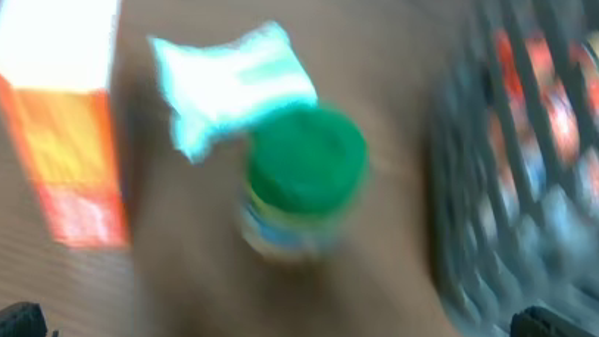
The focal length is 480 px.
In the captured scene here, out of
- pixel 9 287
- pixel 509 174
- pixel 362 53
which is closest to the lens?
pixel 509 174

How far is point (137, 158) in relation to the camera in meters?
0.328

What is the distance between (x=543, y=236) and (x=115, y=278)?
0.741 feet

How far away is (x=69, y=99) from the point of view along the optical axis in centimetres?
18.6

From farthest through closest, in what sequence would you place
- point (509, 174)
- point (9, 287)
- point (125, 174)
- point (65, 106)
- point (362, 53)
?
1. point (362, 53)
2. point (125, 174)
3. point (9, 287)
4. point (509, 174)
5. point (65, 106)

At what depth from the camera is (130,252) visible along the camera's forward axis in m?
0.288

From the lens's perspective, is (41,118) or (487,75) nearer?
(41,118)

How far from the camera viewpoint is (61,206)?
0.816ft

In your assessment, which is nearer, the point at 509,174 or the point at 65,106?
the point at 65,106

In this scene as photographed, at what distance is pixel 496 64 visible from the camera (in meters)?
0.257

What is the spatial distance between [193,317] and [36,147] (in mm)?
129

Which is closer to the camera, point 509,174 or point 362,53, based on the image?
point 509,174

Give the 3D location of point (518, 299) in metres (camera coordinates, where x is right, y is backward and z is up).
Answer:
(0.106, -0.236, -0.063)

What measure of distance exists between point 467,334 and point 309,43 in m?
0.272

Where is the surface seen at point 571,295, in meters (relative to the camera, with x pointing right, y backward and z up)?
(0.117, -0.209, -0.054)

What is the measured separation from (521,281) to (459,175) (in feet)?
0.273

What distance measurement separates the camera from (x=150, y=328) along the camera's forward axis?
26.5cm

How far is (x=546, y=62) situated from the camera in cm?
20.9

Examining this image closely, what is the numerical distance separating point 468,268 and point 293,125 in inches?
4.83

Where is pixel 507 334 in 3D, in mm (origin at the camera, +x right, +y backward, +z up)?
(118, -277, -95)

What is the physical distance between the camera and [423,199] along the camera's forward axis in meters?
0.354

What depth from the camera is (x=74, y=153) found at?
8.45 inches

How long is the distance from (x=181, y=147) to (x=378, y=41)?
0.226 m
